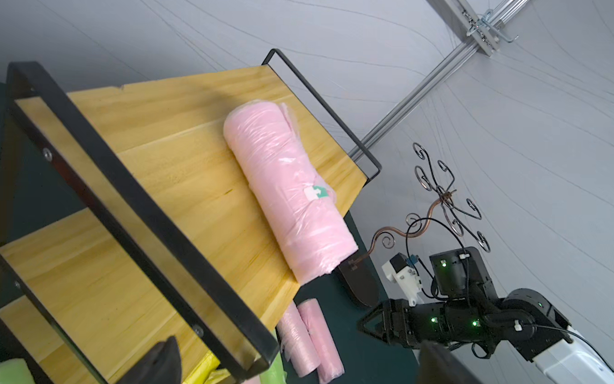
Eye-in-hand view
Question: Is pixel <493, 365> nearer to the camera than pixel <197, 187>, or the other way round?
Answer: I'd say pixel <197, 187>.

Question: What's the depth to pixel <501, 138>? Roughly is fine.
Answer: 773 mm.

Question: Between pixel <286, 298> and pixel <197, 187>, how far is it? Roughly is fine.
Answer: Just about 97 mm.

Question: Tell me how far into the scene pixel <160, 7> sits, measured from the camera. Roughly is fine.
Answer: About 526 mm from the camera.

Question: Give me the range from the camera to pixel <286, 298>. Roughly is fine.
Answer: Roughly 214 mm.

